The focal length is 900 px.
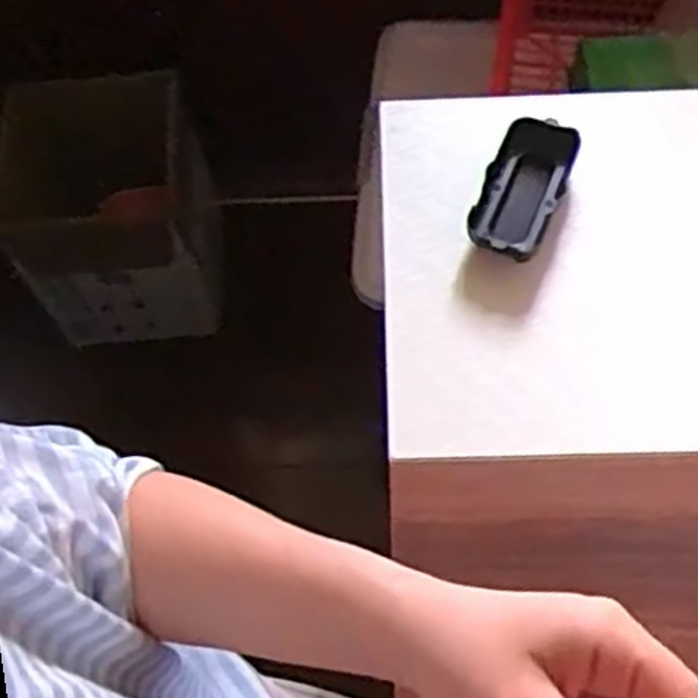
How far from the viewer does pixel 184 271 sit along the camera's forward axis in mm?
1216

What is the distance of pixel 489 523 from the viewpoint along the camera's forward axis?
0.523m

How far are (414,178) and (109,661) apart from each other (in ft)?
1.250

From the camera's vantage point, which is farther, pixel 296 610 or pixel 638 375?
pixel 638 375

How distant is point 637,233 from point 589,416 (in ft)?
0.514

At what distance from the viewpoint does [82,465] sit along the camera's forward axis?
0.407 metres

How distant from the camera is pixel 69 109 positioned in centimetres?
125.7

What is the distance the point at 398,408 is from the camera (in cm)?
55.7

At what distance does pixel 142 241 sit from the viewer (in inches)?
45.81

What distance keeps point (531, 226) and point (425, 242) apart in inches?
2.86

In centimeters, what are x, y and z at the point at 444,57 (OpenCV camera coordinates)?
(12.6, -38.3, 117.7)

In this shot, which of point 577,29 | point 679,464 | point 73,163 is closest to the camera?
point 679,464

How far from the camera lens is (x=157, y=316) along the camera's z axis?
1.313 m

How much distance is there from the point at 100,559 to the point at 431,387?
0.797 ft

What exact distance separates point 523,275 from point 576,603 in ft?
1.028

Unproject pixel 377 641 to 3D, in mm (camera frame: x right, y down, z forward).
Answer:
(11, 109, 337)

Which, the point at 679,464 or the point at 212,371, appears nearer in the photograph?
the point at 679,464

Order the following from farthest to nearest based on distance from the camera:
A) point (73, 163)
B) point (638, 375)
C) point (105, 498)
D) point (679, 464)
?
point (73, 163) → point (638, 375) → point (679, 464) → point (105, 498)

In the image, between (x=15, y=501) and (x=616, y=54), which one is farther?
(x=616, y=54)

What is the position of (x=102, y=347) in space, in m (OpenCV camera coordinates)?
(-0.372, -0.002, 1.367)

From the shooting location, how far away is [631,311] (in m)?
0.611

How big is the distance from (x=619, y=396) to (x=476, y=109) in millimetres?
234

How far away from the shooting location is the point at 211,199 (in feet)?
4.675
